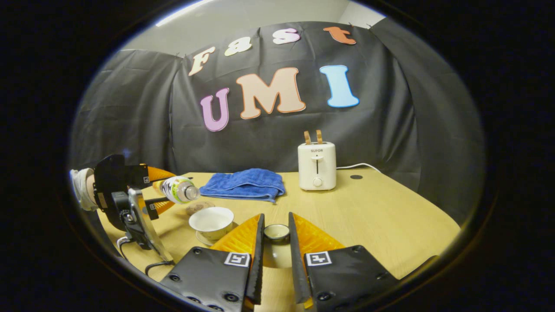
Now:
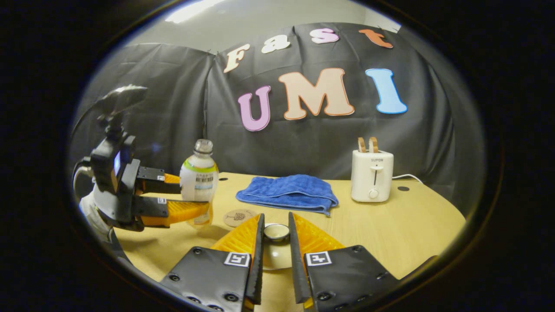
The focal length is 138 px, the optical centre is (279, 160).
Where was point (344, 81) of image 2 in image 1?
[296, 79]
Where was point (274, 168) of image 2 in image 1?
[235, 165]
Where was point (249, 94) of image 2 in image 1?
[211, 96]
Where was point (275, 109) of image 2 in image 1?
[233, 109]
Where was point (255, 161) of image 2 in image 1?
[217, 159]
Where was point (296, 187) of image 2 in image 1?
[247, 179]
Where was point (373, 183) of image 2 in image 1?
[316, 172]
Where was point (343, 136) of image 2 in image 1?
[295, 131]
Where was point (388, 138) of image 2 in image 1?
[339, 131]
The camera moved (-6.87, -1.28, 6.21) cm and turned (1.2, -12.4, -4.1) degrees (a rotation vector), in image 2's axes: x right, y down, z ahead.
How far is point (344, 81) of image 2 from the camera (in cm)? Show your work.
Same point in image 1: (296, 79)
Lens distortion: too large to triangulate
Estimated depth: about 57.6 cm
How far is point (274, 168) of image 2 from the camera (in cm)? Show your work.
Same point in image 1: (235, 165)
Lens distortion: small
With the camera's turn undone = (235, 165) rotated by (-1.2, 12.4, 4.1) degrees = (266, 166)
Parallax in x = 266 - 274 = -8 px, too small to triangulate
Estimated depth: about 87.1 cm
